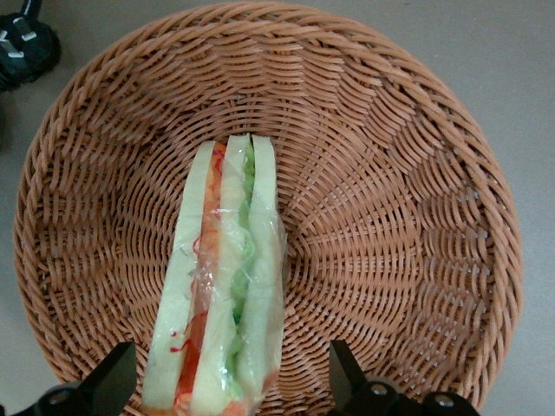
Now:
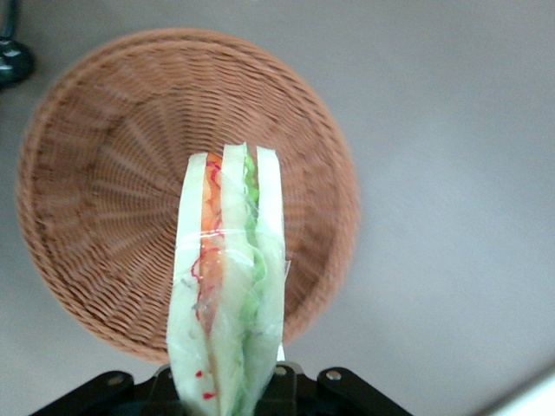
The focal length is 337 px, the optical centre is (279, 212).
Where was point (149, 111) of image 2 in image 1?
[200, 122]
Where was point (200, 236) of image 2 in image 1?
moved
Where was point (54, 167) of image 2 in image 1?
[66, 194]
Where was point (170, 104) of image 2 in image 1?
[230, 114]
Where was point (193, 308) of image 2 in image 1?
moved
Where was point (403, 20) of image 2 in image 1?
out of view
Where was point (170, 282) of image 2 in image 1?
hidden
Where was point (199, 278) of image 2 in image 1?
moved
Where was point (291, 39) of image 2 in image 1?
[416, 26]
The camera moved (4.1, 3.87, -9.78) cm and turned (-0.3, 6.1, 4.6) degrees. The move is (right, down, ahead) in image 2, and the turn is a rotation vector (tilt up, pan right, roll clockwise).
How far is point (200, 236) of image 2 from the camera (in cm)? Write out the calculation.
Same point in image 1: it moved, so can't triangulate
Depth by eye ≈ 12.3 cm
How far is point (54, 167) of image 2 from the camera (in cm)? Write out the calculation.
Same point in image 1: (66, 194)
Lens distortion: small
Without the rotation = (66, 194) rotated by (0.3, -6.1, -4.6) degrees = (11, 211)
Parallax in y = 211 - 167 = 44 px
Pixels from centre = 211 - 212 = -1 px
Depth = (focal length × move down - pixels from centre × move ahead) / parallax = (337 × 3.87 - (-1) × (-9.78)) / 44 = (1304.19 - 9.78) / 44 = 1294.41 / 44 = 29.4 cm
